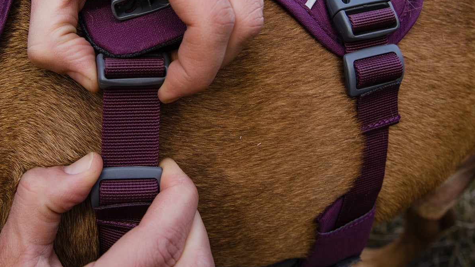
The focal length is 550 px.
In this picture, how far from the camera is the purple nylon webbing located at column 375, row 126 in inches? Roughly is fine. 12
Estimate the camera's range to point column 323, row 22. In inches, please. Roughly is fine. 11
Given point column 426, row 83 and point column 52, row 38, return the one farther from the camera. point column 426, row 83
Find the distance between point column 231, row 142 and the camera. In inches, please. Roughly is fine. 11
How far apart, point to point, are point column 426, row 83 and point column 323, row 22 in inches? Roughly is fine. 3
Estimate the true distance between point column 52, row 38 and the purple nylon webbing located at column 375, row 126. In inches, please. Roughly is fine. 7
